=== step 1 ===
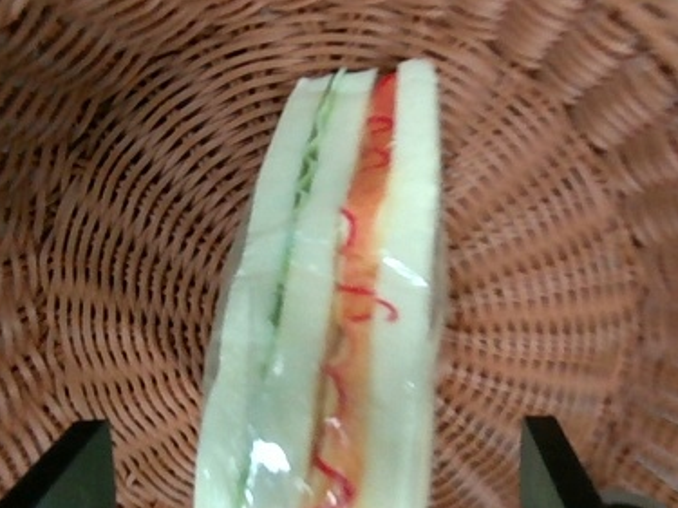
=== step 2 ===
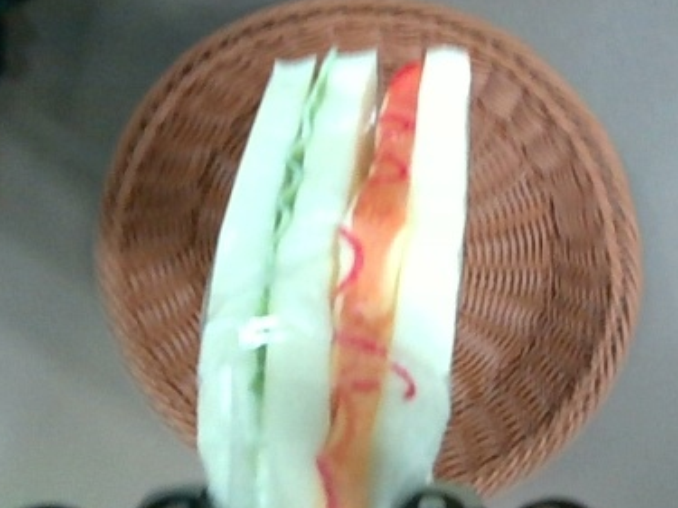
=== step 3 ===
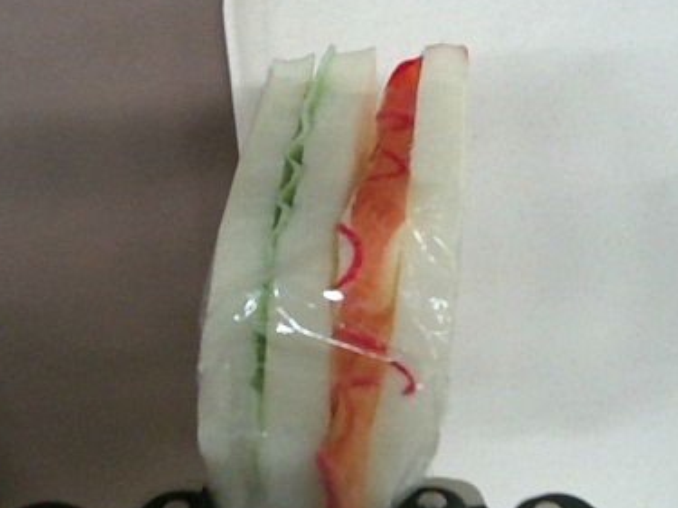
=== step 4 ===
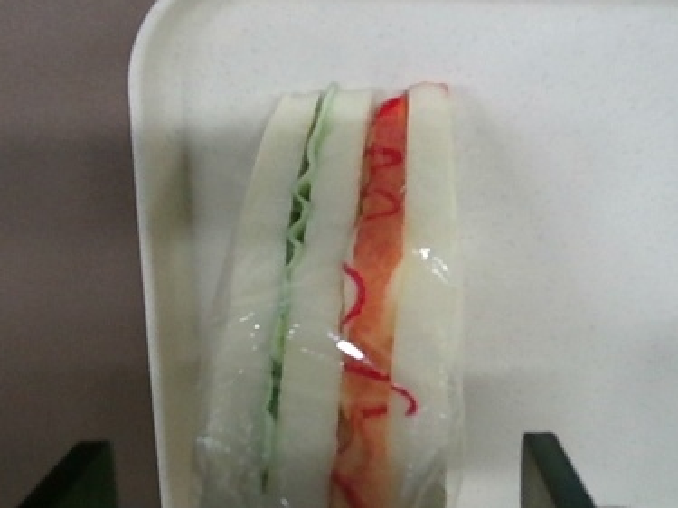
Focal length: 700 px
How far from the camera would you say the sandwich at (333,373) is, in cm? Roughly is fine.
Roughly 13 centimetres from the viewpoint.
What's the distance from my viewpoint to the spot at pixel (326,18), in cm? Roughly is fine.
19 centimetres or so.
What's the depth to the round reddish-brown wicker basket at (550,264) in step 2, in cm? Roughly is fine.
40 centimetres from the camera.
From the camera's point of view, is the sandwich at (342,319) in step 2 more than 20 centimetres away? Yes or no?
No
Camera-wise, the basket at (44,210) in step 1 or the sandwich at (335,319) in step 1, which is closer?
The closer one is the sandwich.
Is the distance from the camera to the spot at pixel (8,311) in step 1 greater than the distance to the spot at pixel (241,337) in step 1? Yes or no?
Yes
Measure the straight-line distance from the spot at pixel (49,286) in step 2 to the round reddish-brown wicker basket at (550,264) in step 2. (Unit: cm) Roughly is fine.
Somewhere around 32 centimetres.
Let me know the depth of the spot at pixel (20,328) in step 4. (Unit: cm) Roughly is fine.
The depth is 23 centimetres.
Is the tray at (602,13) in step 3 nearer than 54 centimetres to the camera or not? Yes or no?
Yes
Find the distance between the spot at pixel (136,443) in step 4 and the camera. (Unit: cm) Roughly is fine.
About 24 centimetres.
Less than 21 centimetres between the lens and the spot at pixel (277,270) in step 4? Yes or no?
Yes
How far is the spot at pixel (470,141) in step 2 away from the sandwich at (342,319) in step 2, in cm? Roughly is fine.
Approximately 29 centimetres.
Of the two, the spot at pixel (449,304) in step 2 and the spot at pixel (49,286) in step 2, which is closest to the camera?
The spot at pixel (449,304) in step 2 is in front.
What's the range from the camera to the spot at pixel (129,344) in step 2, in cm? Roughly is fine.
42 centimetres, roughly.
